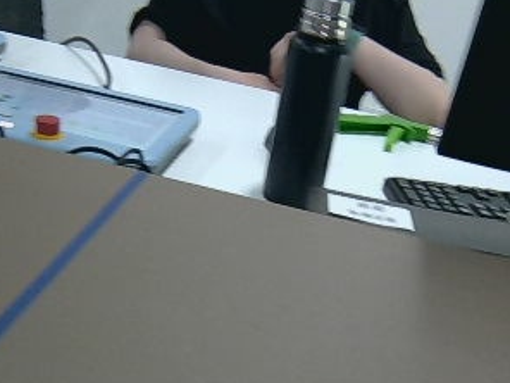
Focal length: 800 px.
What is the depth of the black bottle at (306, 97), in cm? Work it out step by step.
Physical span ≈ 6.1 cm
Endpoints: (282, 93), (339, 104)
Span in the image = √((339 − 282)² + (104 − 93)²) = 58 px
Distance from the camera = focal length × physical span / span in the image = 800 × 6.1 / 58 = 84.1 cm
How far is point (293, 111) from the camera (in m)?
0.84
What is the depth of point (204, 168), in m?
0.95
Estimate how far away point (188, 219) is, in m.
0.59
